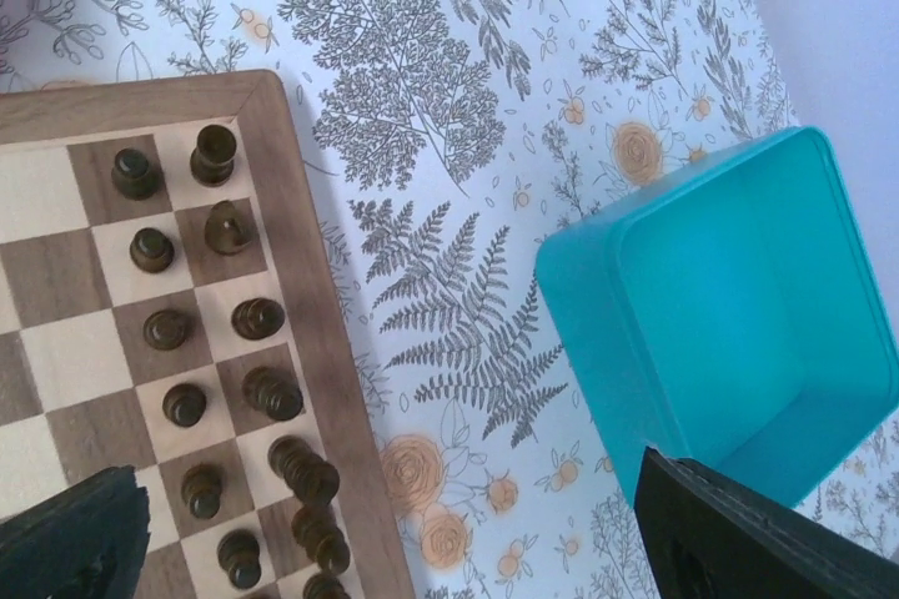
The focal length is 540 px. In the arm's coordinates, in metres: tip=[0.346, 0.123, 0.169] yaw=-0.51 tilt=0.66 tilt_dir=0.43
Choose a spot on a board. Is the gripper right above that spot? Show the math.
Board: at (5, 221)
Spot straight below the gripper: (293, 427)
Offset right in the image ~ -0.093 m
Offset up in the image ~ 0.070 m
Image right, in the arm's axes = (cos(yaw), sin(yaw)) = (cos(-0.51), sin(-0.51)) = (0.873, -0.488)
Image up, in the arm's axes = (-sin(yaw), cos(yaw)) = (0.488, 0.873)
Move = offset right * image right + offset up * image up = -0.093 * (0.873, -0.488) + 0.070 * (0.488, 0.873) = (-0.047, 0.106) m
Goal = tip + move = (0.346, 0.123) + (-0.047, 0.106) = (0.299, 0.229) m
Distance to move = sqrt((-0.047)**2 + 0.106**2) = 0.116 m
Lined up (within 0.02 m)? 0.116 >= 0.02, so no
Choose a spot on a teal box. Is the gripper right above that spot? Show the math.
Teal box: at (711, 290)
Spot straight below the gripper: (293, 427)
Offset right in the image ~ 0.283 m
Offset up in the image ~ 0.061 m
Image right, in the arm's axes = (cos(yaw), sin(yaw)) = (cos(-0.51), sin(-0.51)) = (0.873, -0.488)
Image up, in the arm's axes = (-sin(yaw), cos(yaw)) = (0.488, 0.873)
Move = offset right * image right + offset up * image up = 0.283 * (0.873, -0.488) + 0.061 * (0.488, 0.873) = (0.277, -0.085) m
Goal = tip + move = (0.346, 0.123) + (0.277, -0.085) = (0.623, 0.038) m
Distance to move = sqrt(0.277**2 + (-0.085)**2) = 0.290 m
Lined up (within 0.02 m)? 0.290 >= 0.02, so no
